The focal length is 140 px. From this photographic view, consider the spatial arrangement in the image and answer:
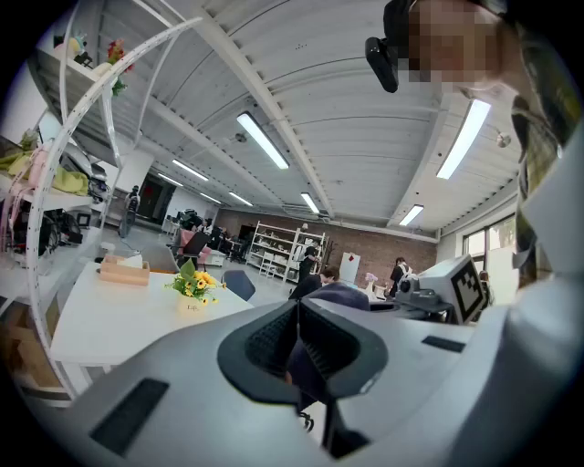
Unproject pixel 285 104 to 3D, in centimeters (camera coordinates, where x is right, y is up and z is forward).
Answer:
(-11.5, 171.9, 145.2)

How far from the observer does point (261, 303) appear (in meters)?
2.605

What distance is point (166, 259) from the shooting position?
105.2cm

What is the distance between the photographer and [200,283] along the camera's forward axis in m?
0.445

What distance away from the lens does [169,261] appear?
1063 mm

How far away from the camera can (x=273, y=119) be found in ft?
4.970

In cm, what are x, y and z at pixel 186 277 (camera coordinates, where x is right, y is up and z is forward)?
(-39.6, -17.0, 41.9)

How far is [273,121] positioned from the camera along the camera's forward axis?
156.1cm

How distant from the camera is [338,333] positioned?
0.213 feet

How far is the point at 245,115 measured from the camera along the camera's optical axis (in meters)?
1.369
